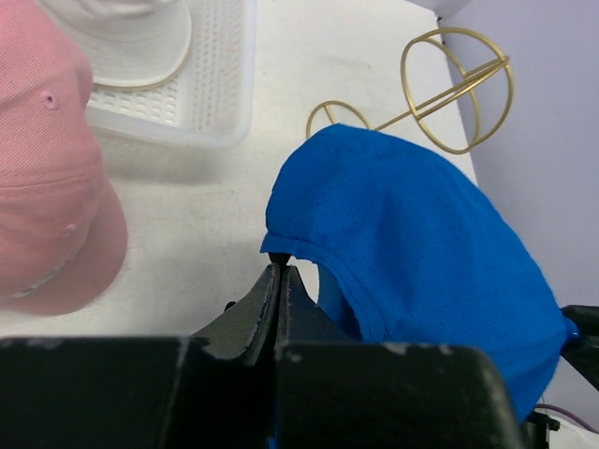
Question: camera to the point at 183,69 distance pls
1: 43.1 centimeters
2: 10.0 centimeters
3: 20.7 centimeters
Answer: 1

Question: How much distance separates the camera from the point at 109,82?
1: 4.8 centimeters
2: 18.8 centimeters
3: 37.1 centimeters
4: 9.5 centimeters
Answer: 3

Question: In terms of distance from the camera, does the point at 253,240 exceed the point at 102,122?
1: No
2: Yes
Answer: 2

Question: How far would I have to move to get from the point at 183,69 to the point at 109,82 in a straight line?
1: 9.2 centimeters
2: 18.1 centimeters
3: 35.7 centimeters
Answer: 1

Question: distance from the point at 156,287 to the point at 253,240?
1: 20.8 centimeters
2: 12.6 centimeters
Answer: 2

